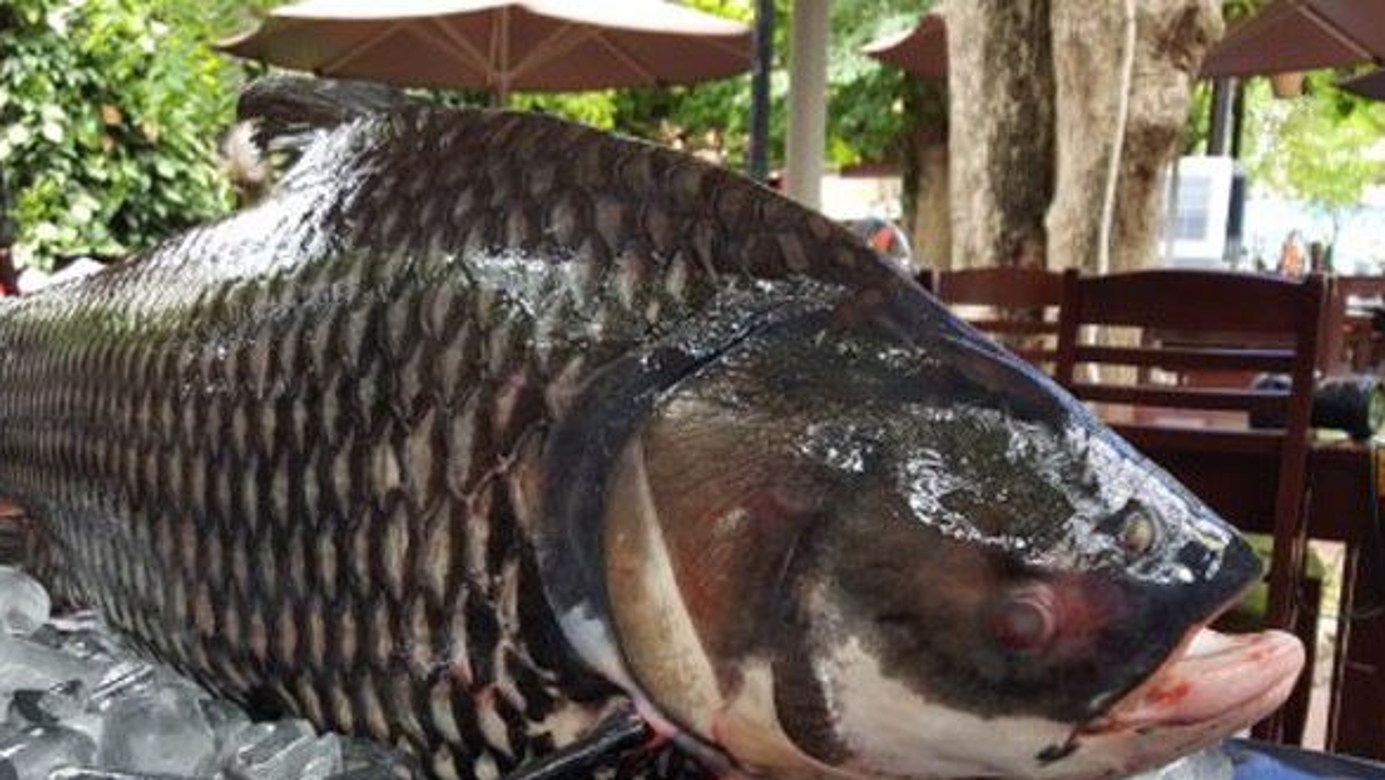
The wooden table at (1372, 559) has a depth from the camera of 3.52 metres.
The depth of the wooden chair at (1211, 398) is 3.78 metres.
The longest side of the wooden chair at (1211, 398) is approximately 0.94 metres.
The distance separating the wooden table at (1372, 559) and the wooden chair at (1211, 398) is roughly 0.45 metres.
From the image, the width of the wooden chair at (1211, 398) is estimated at 0.42 metres.
